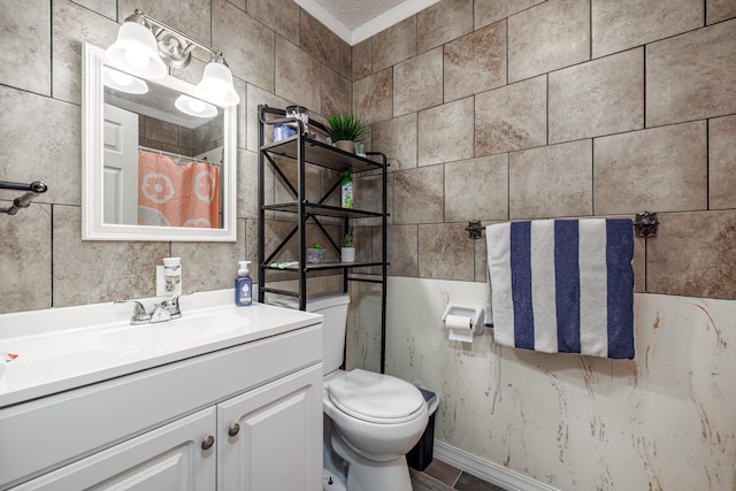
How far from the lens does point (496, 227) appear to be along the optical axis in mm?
1442

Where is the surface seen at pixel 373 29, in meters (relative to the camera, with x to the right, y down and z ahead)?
(0.03, -1.34, 1.99)

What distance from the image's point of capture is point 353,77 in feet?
6.90

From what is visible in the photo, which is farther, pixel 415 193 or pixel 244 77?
pixel 415 193

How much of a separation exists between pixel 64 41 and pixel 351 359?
1.92 metres

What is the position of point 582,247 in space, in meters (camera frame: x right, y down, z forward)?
(0.84, 0.01, 1.25)

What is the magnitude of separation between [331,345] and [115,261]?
38.4 inches

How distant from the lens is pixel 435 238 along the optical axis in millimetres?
1718

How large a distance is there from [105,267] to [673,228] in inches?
79.6

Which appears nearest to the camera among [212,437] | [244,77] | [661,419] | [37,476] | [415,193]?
[37,476]

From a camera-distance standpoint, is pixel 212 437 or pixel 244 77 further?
pixel 244 77

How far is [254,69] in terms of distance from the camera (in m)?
1.55

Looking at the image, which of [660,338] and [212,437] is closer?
[212,437]

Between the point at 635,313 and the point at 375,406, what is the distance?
1.07 metres

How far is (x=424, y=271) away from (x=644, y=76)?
1.21 m

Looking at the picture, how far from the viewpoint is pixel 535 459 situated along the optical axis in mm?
1436

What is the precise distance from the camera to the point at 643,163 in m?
1.22

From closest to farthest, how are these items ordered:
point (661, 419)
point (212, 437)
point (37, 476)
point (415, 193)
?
point (37, 476), point (212, 437), point (661, 419), point (415, 193)

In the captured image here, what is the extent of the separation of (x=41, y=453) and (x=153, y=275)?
69 cm

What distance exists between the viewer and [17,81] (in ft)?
3.10

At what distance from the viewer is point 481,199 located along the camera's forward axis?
1577 millimetres

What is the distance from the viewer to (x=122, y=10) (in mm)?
1144

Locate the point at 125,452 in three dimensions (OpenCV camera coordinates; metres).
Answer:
(-0.54, 0.46, 0.72)
